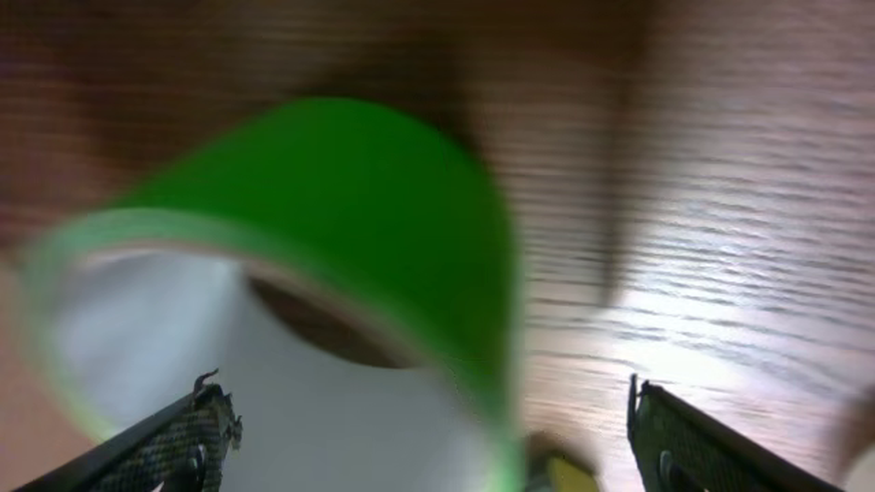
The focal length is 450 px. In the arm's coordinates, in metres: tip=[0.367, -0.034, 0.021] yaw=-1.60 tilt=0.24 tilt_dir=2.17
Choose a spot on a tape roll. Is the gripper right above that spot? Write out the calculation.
Tape roll: at (335, 205)
Going straight down, the gripper lands at: (455, 313)
Offset right in the image ≈ -0.012 m
Offset up in the image ≈ 0.051 m
Image right, in the arm's axes = (cos(yaw), sin(yaw)) = (cos(-1.60), sin(-1.60)) = (-0.029, -1.000)
Image up, in the arm's axes = (-sin(yaw), cos(yaw)) = (1.000, -0.029)
Move = offset right × image right + offset up × image up = -0.012 × (-0.029, -1.000) + 0.051 × (1.000, -0.029) = (0.051, 0.011) m
Target = tip + move = (0.367, -0.034) + (0.051, 0.011) = (0.418, -0.023) m
Length of the move = √(0.051² + 0.011²) = 0.052 m
Lined up (within 0.02 m)? 0.052 ≥ 0.02, so no
